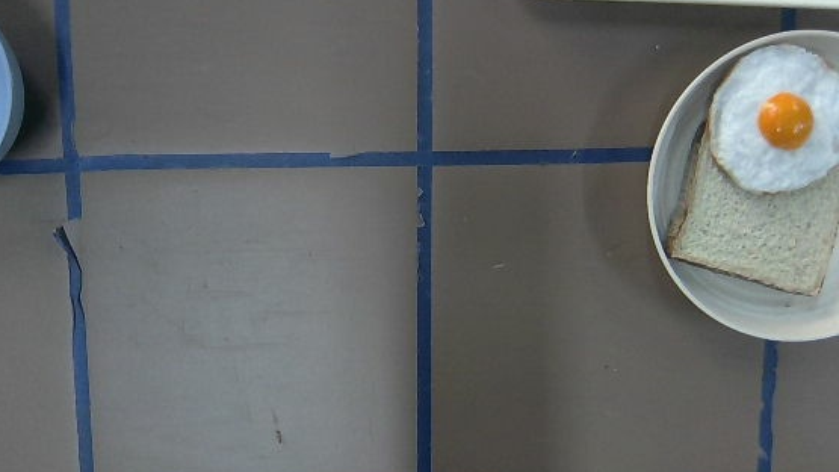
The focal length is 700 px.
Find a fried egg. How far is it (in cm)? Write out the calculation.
Position in the image: (773, 115)
Opposite edges: (773, 46), (773, 191)
Span in the image = 191 - 46 = 145 px
Physical span ≈ 9.1 cm
Distance = focal length · physical span / span in the image = 700 · 9.1 / 145 = 43.9 cm
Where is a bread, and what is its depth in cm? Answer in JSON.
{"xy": [773, 239], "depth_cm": 45.5}
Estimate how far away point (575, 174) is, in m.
0.473
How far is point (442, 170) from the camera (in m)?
0.474
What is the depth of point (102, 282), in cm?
48.5
